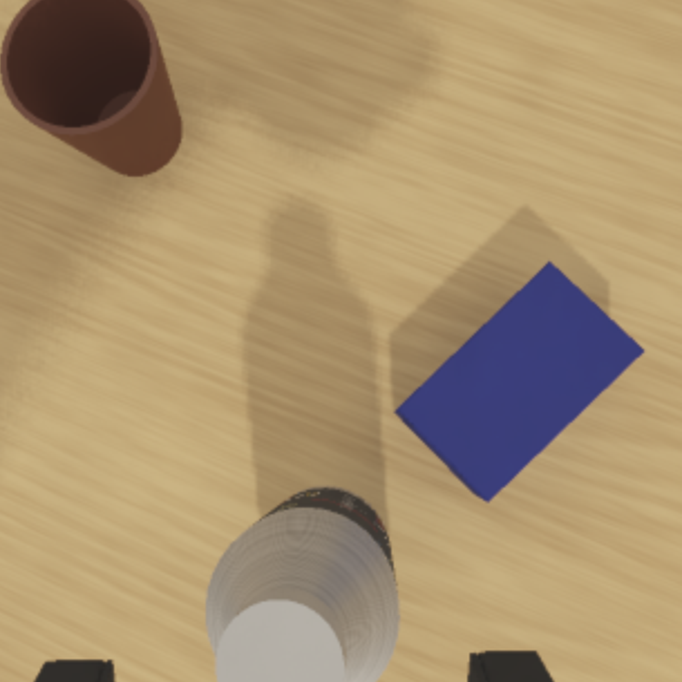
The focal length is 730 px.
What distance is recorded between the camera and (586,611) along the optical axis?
32.8 cm

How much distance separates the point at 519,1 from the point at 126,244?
22.7 cm

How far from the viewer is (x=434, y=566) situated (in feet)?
1.092

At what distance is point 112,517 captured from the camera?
341mm

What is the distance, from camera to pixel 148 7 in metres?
0.374

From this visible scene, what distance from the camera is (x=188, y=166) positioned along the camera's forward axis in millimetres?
362

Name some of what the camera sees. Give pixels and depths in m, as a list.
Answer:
- bottle [289, 627]: 0.168 m
- cup [92, 74]: 0.343 m
- block [517, 383]: 0.299 m

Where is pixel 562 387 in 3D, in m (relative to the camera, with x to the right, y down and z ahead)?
(0.088, 0.019, 0.298)

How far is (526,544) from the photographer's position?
33.2 cm

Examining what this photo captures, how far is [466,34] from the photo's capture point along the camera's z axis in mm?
364

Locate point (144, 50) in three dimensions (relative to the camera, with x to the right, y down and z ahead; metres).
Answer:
(-0.089, -0.130, 0.325)

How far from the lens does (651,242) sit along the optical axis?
34.8cm
